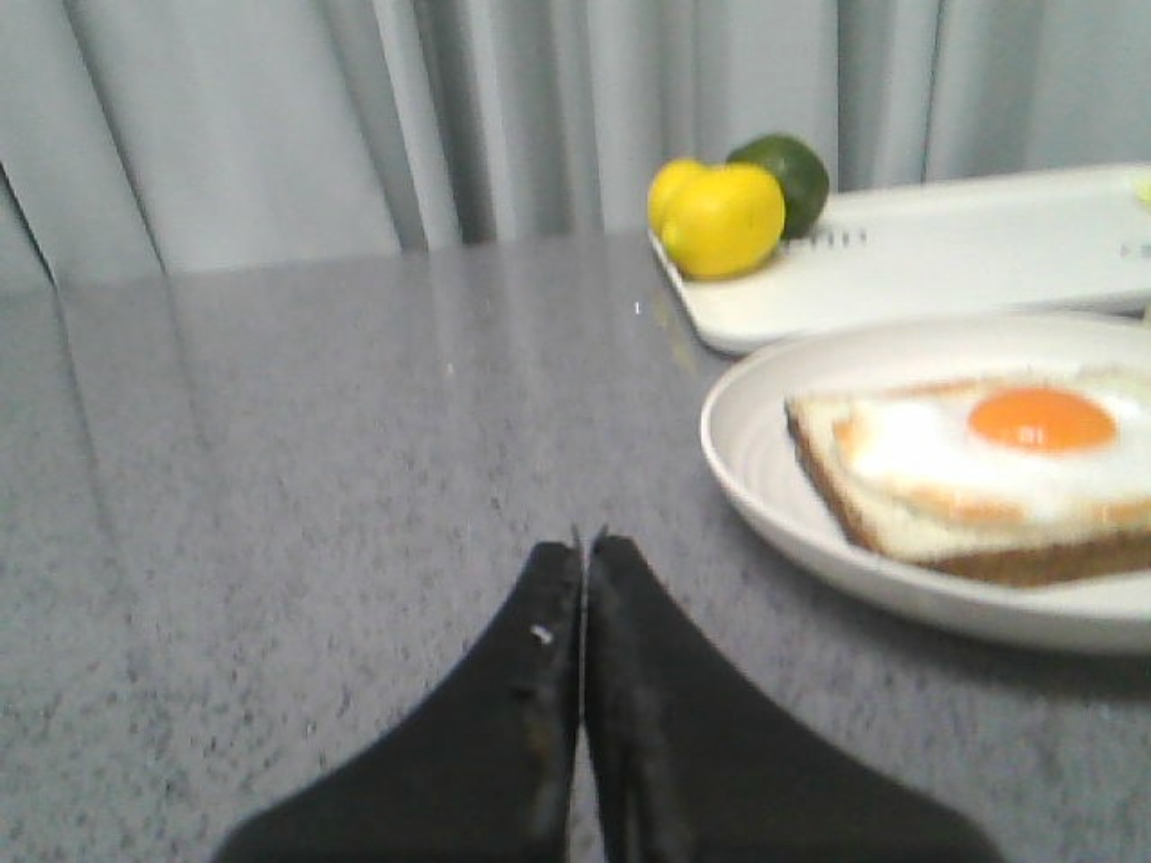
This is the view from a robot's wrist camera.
Operator: Set the gripper width for the lemon near (725, 214): how wide is it in centimeters?
Robot: 7.3
Operator: The round white plate or the lemon near (725, 214), which one's closer?
Robot: round white plate
